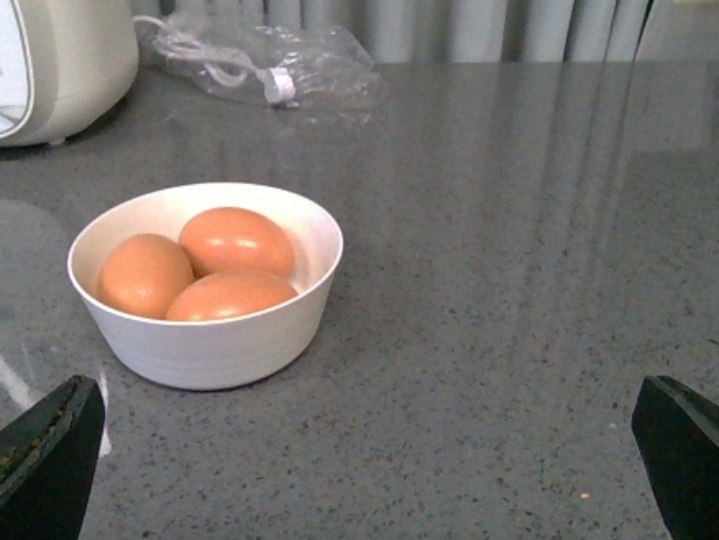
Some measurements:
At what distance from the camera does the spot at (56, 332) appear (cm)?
Around 29.5 centimeters.
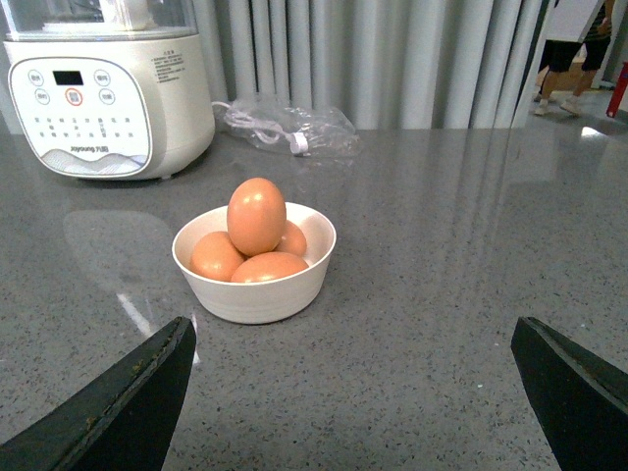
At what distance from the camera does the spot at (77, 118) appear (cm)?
Around 42.2 centimeters.
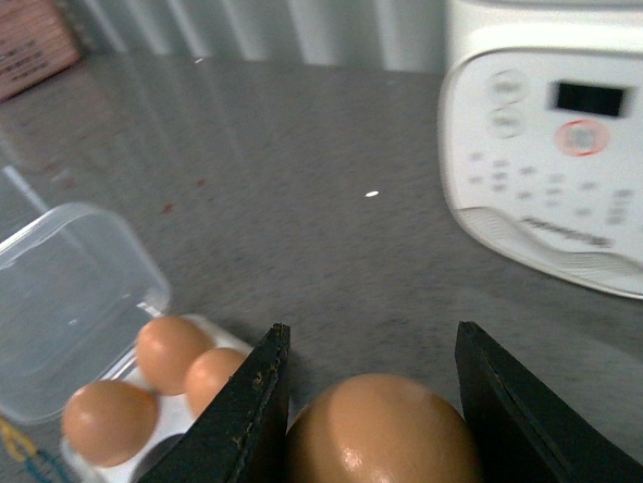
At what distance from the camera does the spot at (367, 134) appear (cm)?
Around 46.3 centimeters.
